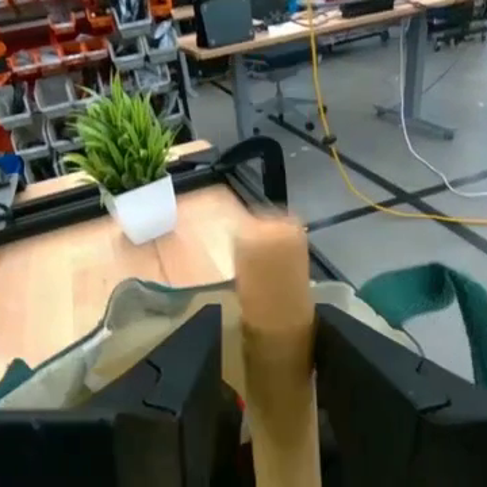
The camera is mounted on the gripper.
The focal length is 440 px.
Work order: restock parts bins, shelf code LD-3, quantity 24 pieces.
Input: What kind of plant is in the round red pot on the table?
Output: The pot is white and angular, not round and red; it holds a leafy green plant.
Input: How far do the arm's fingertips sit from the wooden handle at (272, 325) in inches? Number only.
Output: 0.6
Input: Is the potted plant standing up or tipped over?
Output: Standing upright.
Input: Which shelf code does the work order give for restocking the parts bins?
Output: LD-3
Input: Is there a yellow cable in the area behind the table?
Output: Yes, a yellow cable hangs down and runs along the floor.
